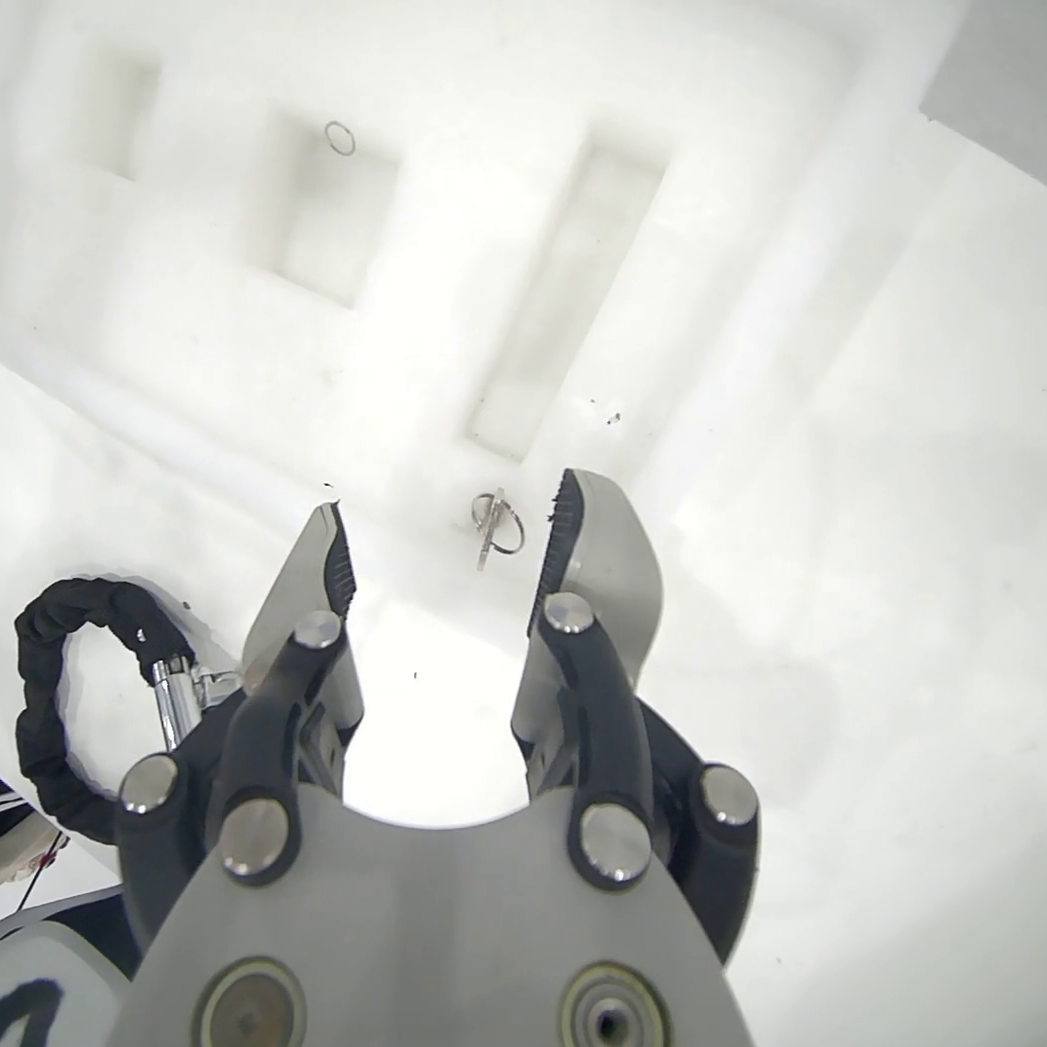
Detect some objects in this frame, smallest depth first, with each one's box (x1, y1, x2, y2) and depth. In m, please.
1. silver key ring: [324, 120, 356, 157]; 0.136 m
2. silver key ring: [471, 489, 526, 570]; 0.154 m

